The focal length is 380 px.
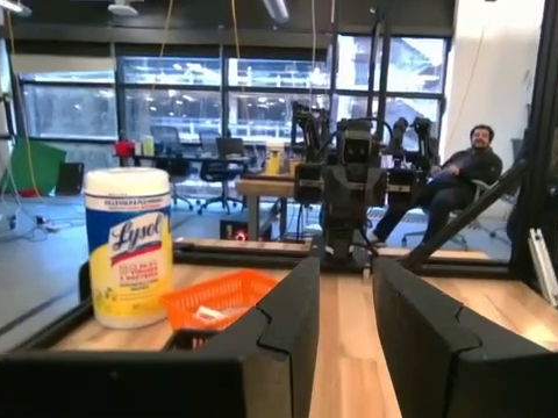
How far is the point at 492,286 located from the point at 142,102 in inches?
195.03

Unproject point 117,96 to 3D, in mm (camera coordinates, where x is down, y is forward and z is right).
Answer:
(-1406, 4916, -2001)

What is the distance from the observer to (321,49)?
4.45m

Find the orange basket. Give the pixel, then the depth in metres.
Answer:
(219, 298), 0.576 metres

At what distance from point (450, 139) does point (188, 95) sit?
319.7cm

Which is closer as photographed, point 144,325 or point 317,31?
point 144,325

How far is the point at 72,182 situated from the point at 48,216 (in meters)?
0.56

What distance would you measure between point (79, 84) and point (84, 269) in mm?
5089

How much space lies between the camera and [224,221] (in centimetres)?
292.3

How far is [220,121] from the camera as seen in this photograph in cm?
479.0

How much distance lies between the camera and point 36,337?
49.1 centimetres

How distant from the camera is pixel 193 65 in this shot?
4.74 meters

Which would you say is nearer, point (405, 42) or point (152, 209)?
point (152, 209)

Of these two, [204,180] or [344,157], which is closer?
[344,157]

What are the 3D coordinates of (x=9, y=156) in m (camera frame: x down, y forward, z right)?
(-0.612, 4.642, -3.102)

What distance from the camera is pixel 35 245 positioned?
3.85 meters

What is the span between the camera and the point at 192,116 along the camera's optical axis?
4844mm

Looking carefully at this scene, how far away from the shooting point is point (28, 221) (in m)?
4.76
